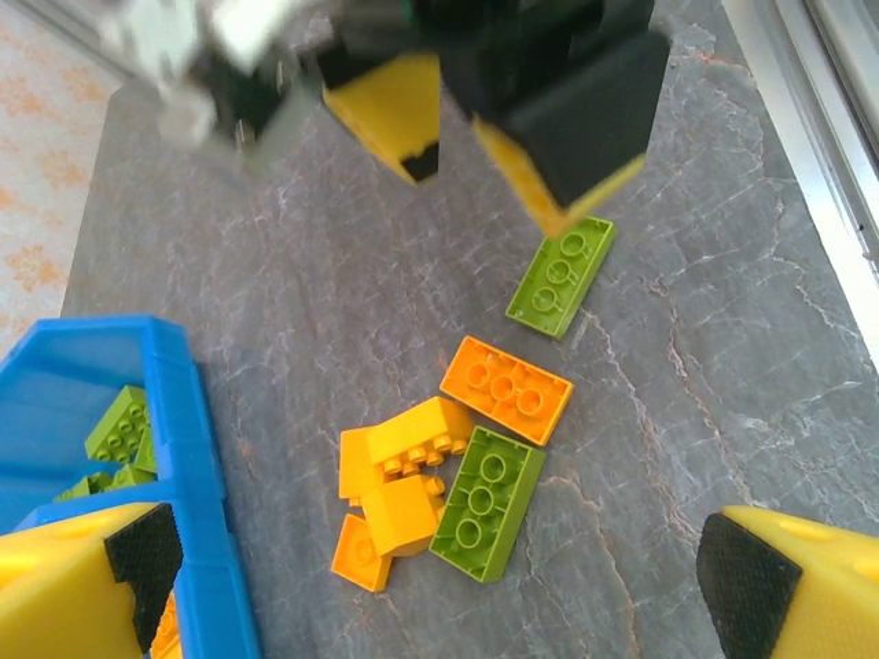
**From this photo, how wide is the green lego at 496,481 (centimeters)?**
3.6

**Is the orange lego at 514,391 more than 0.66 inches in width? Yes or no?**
yes

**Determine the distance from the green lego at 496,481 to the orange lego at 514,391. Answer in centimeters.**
4.2

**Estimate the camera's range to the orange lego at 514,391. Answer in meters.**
0.259

